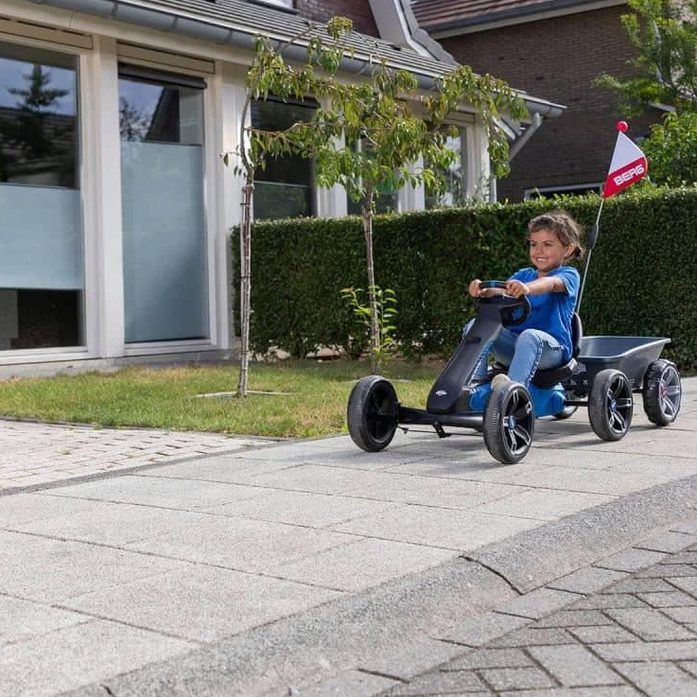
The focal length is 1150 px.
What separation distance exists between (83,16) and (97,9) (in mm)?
369

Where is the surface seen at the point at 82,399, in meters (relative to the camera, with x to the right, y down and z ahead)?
(-2.17, 0.42, 9.37)

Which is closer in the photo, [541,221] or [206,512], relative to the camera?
[206,512]

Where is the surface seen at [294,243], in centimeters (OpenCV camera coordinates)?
(-65, -126, 1374)

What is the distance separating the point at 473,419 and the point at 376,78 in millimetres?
5224

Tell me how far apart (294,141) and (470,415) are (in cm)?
420

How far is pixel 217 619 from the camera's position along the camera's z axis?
3.35 m

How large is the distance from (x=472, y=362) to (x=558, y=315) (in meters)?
0.77

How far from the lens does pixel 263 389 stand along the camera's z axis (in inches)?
409

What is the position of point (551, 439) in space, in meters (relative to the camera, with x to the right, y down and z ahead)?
(1.25, 0.56, 7.04)

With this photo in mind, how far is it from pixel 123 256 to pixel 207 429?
5951 mm

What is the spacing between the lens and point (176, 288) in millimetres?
13946

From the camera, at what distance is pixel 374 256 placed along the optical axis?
43.1ft

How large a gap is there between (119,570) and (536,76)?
820 inches

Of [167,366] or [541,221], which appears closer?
[541,221]

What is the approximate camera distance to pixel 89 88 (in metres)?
12.8

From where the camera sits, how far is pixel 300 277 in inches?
538

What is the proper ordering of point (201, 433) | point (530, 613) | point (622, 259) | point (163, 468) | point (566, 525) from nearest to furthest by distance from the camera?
1. point (530, 613)
2. point (566, 525)
3. point (163, 468)
4. point (201, 433)
5. point (622, 259)

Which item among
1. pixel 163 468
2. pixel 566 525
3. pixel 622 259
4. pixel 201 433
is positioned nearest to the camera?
pixel 566 525

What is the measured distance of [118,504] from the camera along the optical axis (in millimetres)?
5172

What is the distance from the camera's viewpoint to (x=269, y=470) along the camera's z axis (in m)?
6.02

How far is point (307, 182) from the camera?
611 inches

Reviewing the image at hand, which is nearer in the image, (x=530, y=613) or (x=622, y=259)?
(x=530, y=613)
